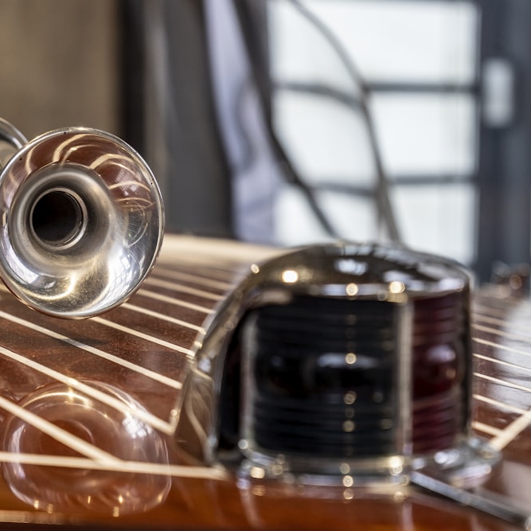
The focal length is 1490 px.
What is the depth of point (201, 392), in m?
0.580
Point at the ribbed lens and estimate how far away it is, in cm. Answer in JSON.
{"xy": [323, 377], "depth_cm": 55.6}
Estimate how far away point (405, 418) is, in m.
0.559
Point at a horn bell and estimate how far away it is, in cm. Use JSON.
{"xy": [76, 223], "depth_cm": 75.7}
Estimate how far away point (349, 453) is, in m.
0.557
